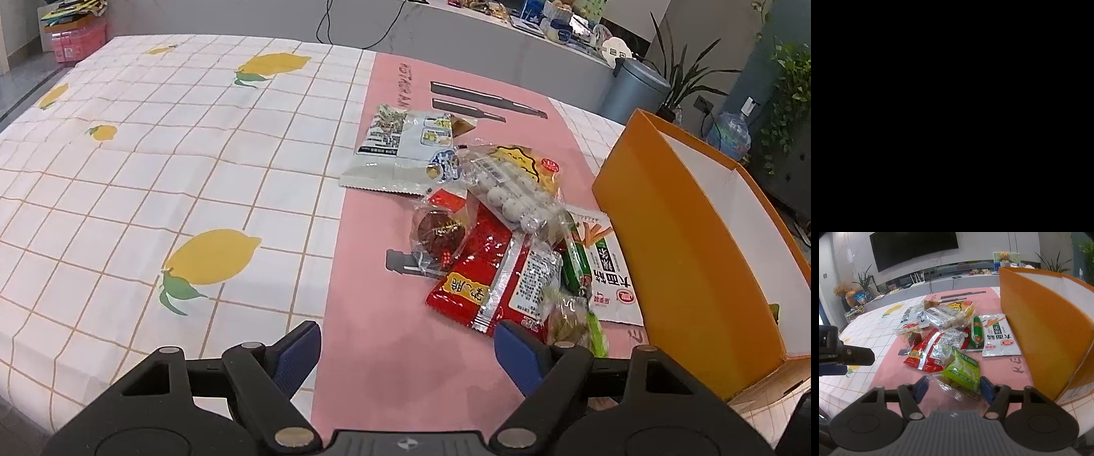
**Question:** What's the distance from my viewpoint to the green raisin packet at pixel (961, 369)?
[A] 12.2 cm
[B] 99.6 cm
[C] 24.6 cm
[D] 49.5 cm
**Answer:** A

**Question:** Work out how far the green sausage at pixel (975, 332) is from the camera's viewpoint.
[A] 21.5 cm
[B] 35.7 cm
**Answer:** A

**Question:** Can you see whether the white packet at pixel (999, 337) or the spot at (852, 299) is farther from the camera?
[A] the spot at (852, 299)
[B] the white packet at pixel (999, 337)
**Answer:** A

